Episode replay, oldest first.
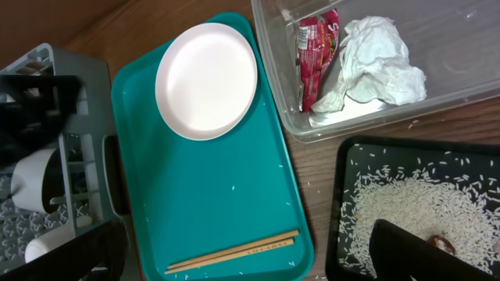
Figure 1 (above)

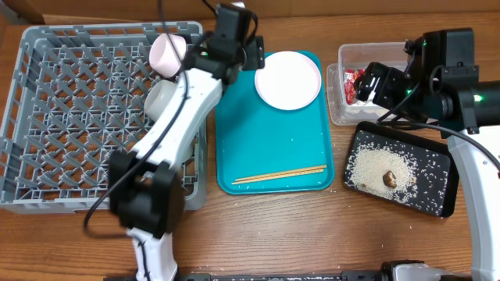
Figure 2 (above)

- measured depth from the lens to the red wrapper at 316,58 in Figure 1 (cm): 32.9
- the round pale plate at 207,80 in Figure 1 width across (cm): 18.8
